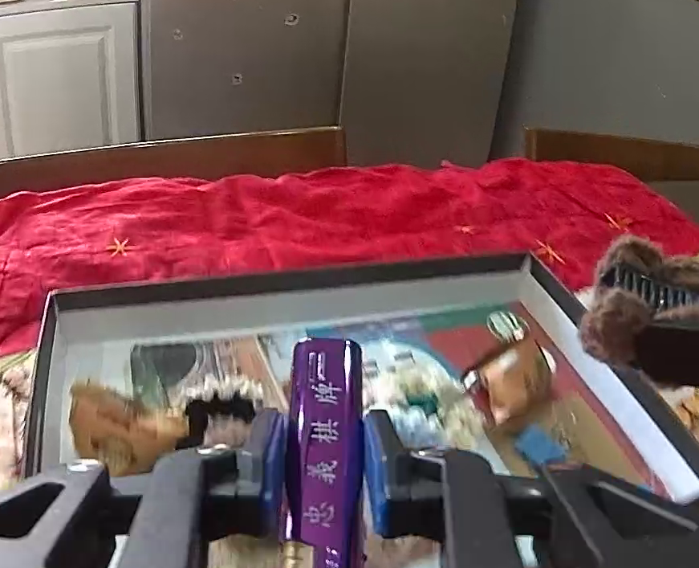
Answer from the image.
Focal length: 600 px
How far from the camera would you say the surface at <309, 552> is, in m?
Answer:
Close to 0.129 m.
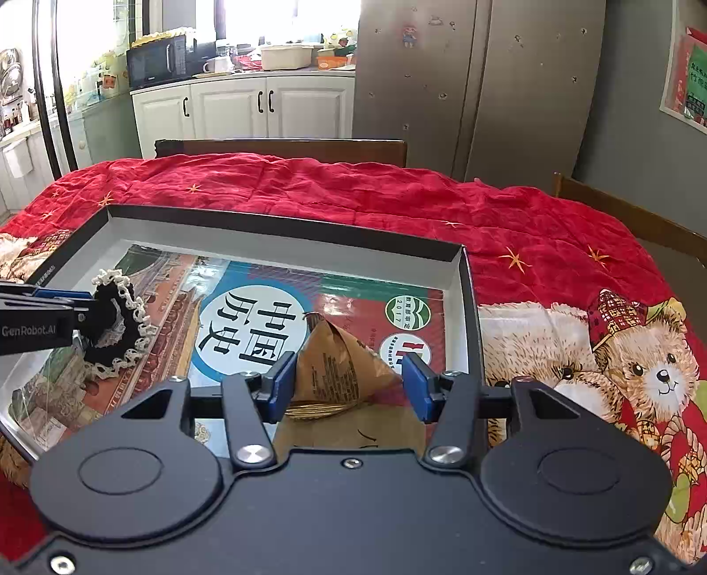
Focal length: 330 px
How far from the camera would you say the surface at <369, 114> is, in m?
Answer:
Close to 1.083 m.
